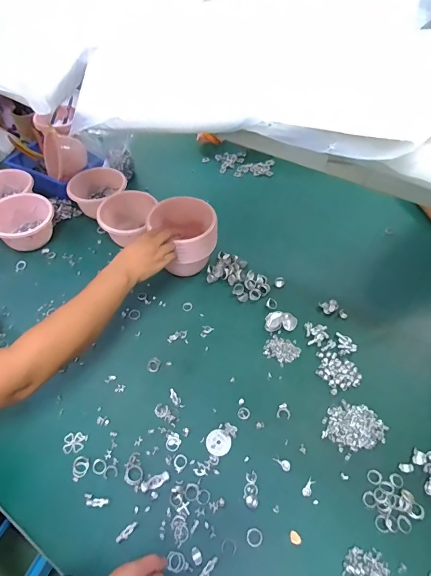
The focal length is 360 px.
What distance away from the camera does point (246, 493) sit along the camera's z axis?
56.7cm

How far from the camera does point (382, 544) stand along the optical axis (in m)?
0.527

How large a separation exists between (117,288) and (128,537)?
0.378m

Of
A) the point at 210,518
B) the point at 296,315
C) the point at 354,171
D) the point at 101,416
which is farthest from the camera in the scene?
the point at 296,315

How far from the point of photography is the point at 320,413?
2.115ft

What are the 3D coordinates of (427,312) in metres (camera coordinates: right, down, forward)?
(0.535, 0.061, 0.906)

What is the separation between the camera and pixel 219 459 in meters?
0.600

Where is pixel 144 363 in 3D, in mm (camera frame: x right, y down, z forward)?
(-138, 146, 705)

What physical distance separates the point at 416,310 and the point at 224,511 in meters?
0.684

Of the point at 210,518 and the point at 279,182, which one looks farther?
the point at 279,182

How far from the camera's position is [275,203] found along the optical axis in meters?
1.103

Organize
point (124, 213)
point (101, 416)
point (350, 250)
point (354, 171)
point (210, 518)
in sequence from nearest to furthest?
point (354, 171), point (210, 518), point (101, 416), point (124, 213), point (350, 250)

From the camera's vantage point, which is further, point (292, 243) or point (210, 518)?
point (292, 243)

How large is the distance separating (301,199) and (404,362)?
56.8cm

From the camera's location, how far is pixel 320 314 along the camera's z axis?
2.570 ft

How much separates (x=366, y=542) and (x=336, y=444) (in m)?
0.135

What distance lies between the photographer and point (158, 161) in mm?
1109

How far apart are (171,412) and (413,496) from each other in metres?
0.408

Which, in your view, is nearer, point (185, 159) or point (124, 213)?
point (124, 213)

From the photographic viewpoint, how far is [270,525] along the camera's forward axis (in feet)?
1.777

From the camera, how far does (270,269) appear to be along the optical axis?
1105 millimetres

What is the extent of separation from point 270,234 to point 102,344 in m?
0.611

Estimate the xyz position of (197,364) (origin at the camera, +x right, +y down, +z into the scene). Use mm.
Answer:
(-36, 149, 709)
